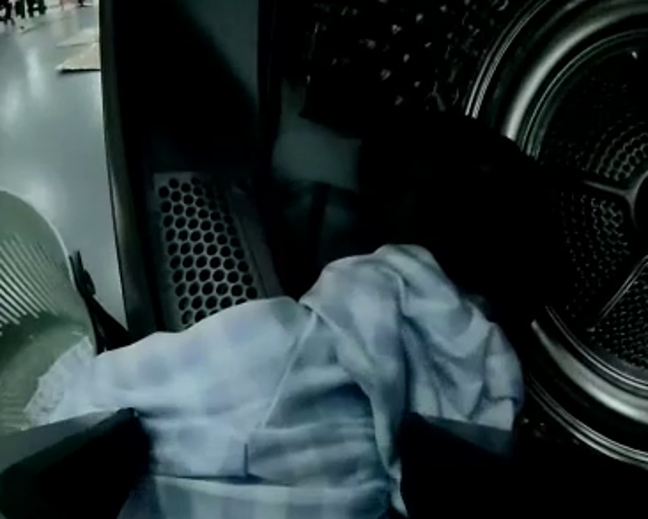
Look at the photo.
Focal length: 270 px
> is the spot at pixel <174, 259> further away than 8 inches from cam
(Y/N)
N.
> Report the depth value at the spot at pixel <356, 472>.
0.067 meters.
